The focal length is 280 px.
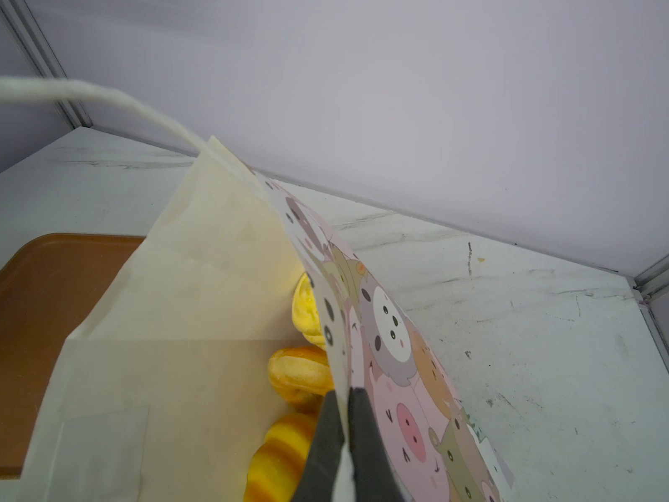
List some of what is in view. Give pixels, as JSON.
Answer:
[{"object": "pastel printed paper bag", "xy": [394, 347]}]

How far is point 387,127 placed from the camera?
0.449 metres

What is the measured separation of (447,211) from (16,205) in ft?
2.402

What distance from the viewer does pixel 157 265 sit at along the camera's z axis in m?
0.163

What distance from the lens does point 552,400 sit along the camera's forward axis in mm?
349

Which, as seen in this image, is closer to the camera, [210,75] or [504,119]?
[504,119]

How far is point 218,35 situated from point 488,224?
1.796 ft

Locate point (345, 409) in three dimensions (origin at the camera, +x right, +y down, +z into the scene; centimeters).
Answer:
(0.3, 4.1, 8.0)

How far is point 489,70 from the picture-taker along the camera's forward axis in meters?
0.354

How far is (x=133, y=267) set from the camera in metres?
0.157

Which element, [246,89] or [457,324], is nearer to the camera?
[457,324]

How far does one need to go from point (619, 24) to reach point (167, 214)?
475 mm

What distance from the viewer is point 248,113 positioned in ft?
1.666

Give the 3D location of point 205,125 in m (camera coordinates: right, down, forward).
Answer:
(-0.254, -0.232, 0.555)

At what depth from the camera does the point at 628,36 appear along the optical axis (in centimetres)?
29.3

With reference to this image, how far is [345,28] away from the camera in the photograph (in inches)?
14.62

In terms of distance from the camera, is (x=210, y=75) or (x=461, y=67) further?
(x=210, y=75)

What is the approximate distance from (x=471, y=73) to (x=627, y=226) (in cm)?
36.0
